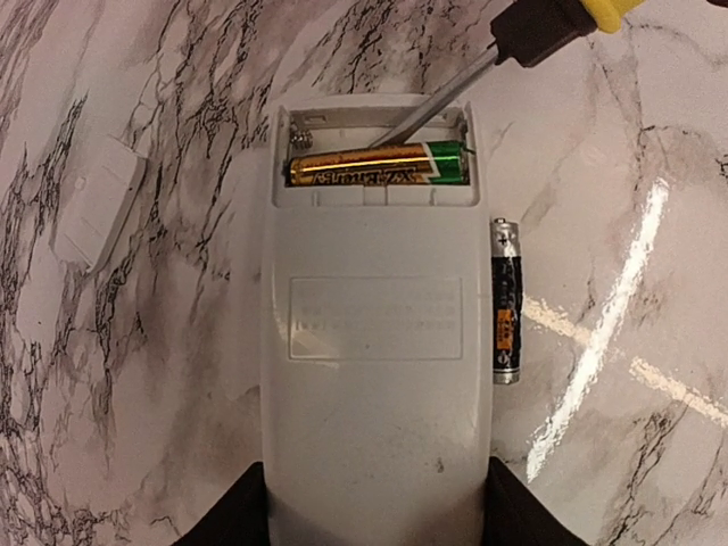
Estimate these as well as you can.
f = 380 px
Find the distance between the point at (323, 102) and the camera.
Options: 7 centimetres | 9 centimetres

9 centimetres

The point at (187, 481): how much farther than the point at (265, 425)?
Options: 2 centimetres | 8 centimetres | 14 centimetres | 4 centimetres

4 centimetres

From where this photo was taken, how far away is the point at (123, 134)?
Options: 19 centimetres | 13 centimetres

13 centimetres

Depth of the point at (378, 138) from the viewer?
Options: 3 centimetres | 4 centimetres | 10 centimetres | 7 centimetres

10 centimetres

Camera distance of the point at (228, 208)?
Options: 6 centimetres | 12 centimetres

12 centimetres

